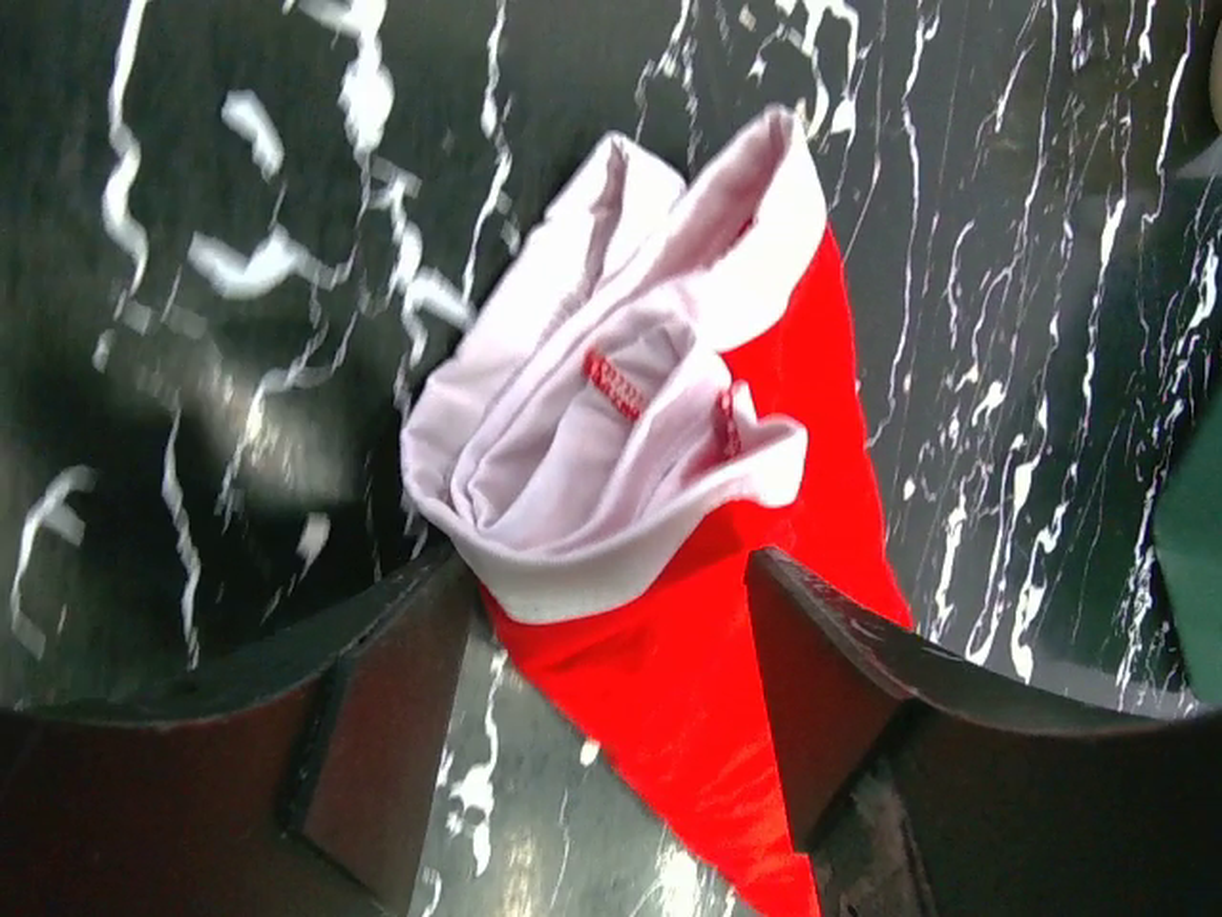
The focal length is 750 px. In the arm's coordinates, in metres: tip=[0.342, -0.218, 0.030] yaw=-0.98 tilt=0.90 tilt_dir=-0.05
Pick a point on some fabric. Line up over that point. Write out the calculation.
Fabric: at (604, 449)
Going straight down, the gripper lands at: (604, 562)
Offset right in the image ≈ 0.000 m
Offset up in the image ≈ 0.022 m
Image right, in the arm's axes = (cos(yaw), sin(yaw)) = (cos(-0.98), sin(-0.98)) = (0.557, -0.830)
Image up, in the arm's axes = (-sin(yaw), cos(yaw)) = (0.830, 0.557)
Move = offset right × image right + offset up × image up = 0.000 × (0.557, -0.830) + 0.022 × (0.830, 0.557) = (0.018, 0.012) m
Target = tip + move = (0.342, -0.218) + (0.018, 0.012) = (0.360, -0.206) m
Length of the move = √(0.018² + 0.012²) = 0.022 m
Lined up before the move (within 0.02 m)? 0.022 ≥ 0.02, so no
